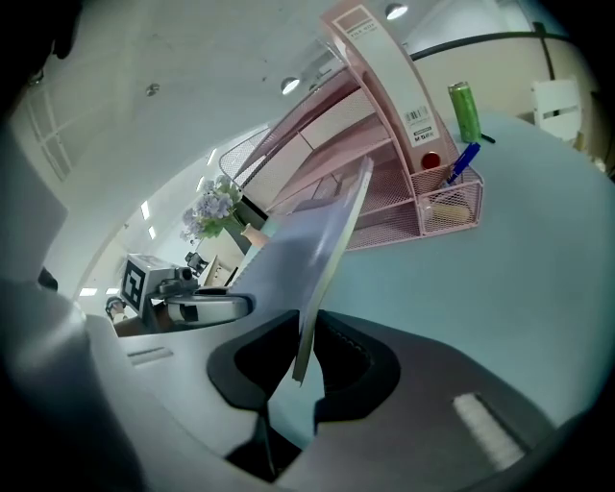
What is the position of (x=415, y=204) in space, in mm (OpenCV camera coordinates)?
(135, -46, 157)

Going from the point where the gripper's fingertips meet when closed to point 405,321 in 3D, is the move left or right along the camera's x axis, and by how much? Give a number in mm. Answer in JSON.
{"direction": "right", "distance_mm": 127}

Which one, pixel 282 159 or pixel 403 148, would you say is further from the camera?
pixel 282 159

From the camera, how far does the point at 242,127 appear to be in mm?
2976

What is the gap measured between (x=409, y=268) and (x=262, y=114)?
16.583 feet

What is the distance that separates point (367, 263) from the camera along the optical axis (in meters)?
0.24

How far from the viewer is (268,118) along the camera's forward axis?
3565 millimetres

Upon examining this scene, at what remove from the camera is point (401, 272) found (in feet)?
0.63

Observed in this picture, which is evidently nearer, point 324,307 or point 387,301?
point 387,301

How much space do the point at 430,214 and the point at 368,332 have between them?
20.2cm

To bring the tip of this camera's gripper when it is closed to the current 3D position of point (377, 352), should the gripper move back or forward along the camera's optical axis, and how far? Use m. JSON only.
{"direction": "back", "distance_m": 0.053}

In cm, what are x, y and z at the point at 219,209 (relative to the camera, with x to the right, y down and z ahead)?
(-21.9, -7.6, 31.9)

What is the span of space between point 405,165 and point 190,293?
1.029 ft

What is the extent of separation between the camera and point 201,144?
7.459 feet

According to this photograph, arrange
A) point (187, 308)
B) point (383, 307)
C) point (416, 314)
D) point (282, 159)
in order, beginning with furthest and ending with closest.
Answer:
1. point (282, 159)
2. point (383, 307)
3. point (416, 314)
4. point (187, 308)

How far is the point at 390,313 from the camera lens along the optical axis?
0.17 m

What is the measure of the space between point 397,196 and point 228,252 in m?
1.71

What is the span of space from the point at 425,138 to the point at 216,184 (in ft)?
1.52

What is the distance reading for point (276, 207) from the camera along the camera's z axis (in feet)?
0.76

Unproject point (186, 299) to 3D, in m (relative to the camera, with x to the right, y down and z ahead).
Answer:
(-0.139, 0.068, 0.130)

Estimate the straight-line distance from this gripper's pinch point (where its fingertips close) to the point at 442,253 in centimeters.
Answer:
20.6

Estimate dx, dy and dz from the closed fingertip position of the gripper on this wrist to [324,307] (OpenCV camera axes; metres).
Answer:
(0.034, 0.064, 0.132)

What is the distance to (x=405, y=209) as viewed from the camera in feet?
0.83

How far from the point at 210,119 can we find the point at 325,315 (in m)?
4.00

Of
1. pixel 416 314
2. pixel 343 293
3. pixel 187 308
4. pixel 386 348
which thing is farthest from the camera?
pixel 343 293

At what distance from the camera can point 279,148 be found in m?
0.60

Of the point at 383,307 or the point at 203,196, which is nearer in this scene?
the point at 383,307
